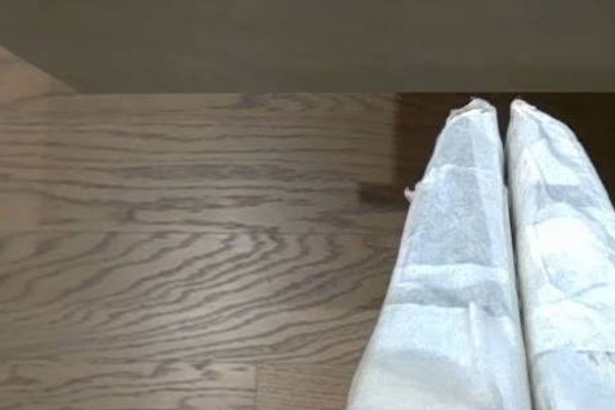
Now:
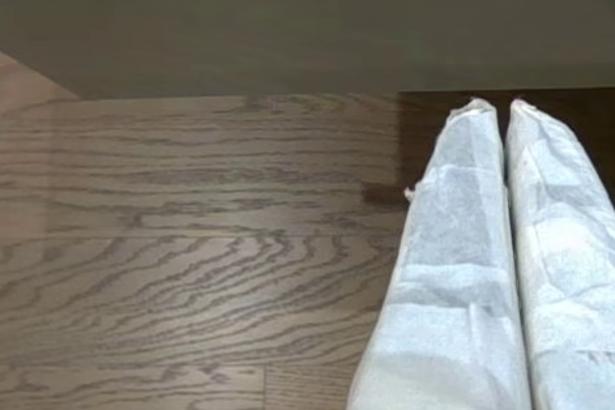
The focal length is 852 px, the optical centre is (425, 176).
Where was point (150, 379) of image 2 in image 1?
[141, 374]
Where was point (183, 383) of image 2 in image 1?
[174, 379]
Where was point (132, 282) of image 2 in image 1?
[125, 277]
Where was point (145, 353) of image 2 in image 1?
[137, 348]
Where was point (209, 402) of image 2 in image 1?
[200, 399]
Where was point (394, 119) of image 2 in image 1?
[392, 119]
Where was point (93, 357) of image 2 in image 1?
[84, 351]
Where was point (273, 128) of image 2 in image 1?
[269, 125]
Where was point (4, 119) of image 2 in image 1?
out of view
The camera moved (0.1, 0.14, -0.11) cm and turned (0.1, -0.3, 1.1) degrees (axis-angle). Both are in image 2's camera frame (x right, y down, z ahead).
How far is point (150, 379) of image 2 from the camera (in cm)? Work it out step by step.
Match in image 1: (141, 374)
Lens distortion: small
Without the rotation = (141, 374) rotated by (-0.1, 0.3, -1.1) degrees = (150, 381)
Shift in y = 381 - 379 = 2 px, too small to triangulate
Depth by eye ~ 84.1 cm
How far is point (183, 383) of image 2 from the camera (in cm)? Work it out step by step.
Match in image 1: (174, 379)
Lens distortion: small
Without the rotation = (174, 379) rotated by (-0.1, 0.3, -1.1) degrees = (183, 385)
Shift in y = 385 - 383 = 2 px, too small to triangulate
Depth by eye ~ 83.8 cm
